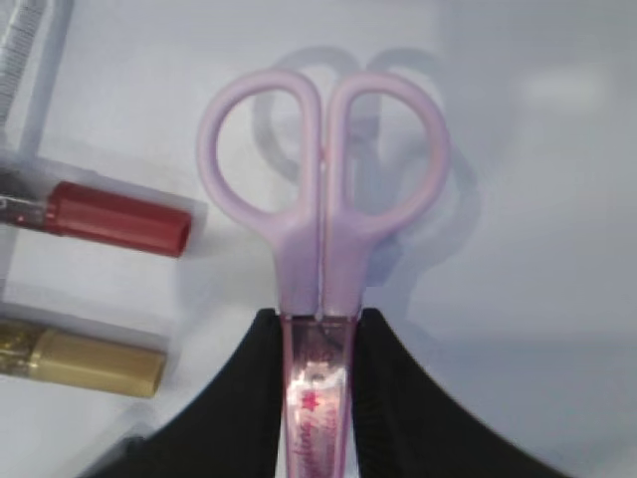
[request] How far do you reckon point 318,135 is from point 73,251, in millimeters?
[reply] My estimate is 79 mm.
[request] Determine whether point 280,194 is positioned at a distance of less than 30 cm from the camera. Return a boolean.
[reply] True
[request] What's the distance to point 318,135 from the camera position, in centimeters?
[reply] Close to 10.8 cm.
